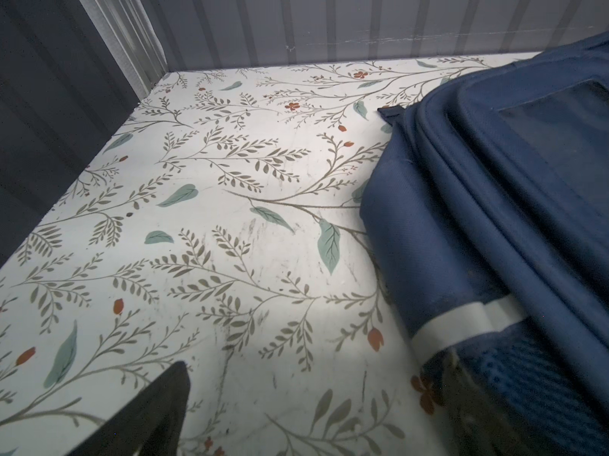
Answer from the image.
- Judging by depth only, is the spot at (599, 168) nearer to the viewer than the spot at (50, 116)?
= yes
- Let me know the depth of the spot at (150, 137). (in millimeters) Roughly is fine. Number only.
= 267
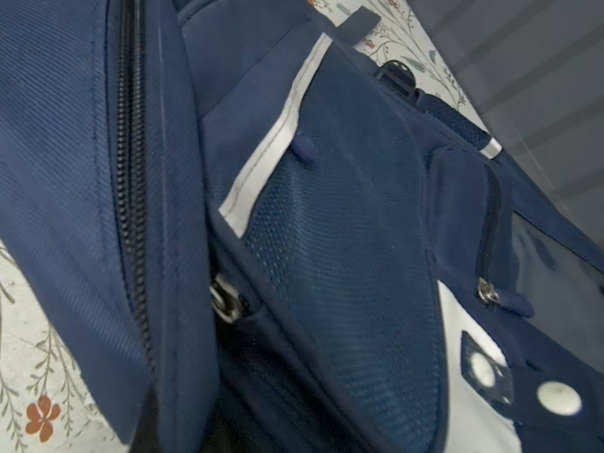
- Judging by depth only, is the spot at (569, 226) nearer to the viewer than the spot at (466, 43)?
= yes
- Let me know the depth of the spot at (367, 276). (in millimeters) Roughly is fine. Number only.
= 189
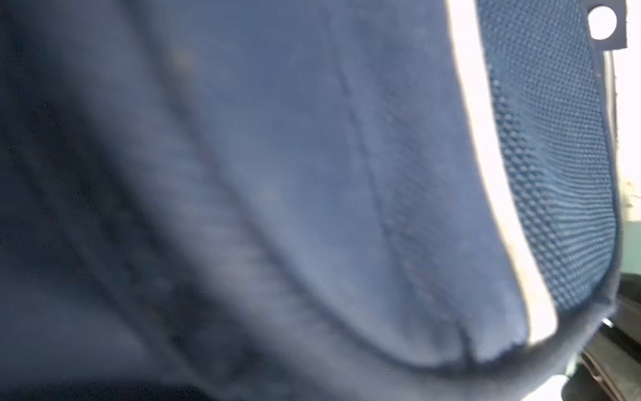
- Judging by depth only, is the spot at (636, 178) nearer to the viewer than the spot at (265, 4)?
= no
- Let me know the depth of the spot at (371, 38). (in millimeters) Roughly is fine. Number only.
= 51
